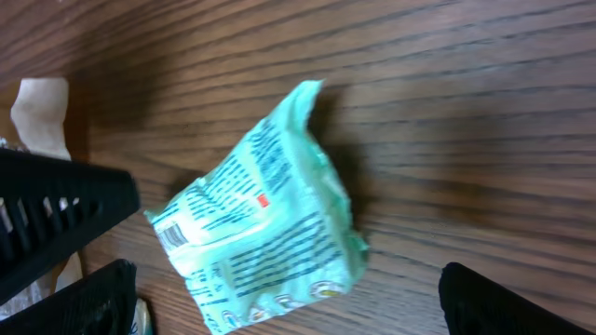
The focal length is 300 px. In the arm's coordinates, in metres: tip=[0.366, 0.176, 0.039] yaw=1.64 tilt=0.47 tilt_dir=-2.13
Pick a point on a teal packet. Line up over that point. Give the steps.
Teal packet: pixel (264, 246)
Where the gripper would land: (309, 258)
Offset right in the picture: about -0.022 m
Offset up in the picture: about -0.001 m
Picture right, in the arm's axes = (cos(yaw), sin(yaw)) = (cos(1.64), sin(1.64)) = (-0.069, 0.998)
Picture up, in the arm's axes = (-sin(yaw), cos(yaw)) = (-0.998, -0.069)
Move = offset right * picture right + offset up * picture up = -0.022 * (-0.069, 0.998) + (-0.001) * (-0.998, -0.069) = (0.003, -0.022) m
New position = tip + move = (0.366, 0.176) + (0.003, -0.022) = (0.369, 0.154) m
Length of the move = sqrt(0.003^2 + (-0.022)^2) = 0.022 m
Already lined up (within 0.02 m)? 0.022 >= 0.02, so no
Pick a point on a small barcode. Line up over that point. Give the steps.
Small barcode: pixel (172, 238)
Where the gripper would land: (309, 258)
Offset right in the picture: about -0.074 m
Offset up in the picture: about -0.009 m (as if seen from straight overhead; perspective puts the point's pixel above the landing spot)
Picture right, in the arm's axes = (cos(yaw), sin(yaw)) = (cos(1.64), sin(1.64)) = (-0.069, 0.998)
Picture up, in the arm's axes = (-sin(yaw), cos(yaw)) = (-0.998, -0.069)
Move = offset right * picture right + offset up * picture up = -0.074 * (-0.069, 0.998) + (-0.009) * (-0.998, -0.069) = (0.014, -0.073) m
New position = tip + move = (0.366, 0.176) + (0.014, -0.073) = (0.380, 0.103) m
Length of the move = sqrt(0.014^2 + (-0.073)^2) = 0.074 m
Already lined up (within 0.02 m)? 0.074 >= 0.02, so no
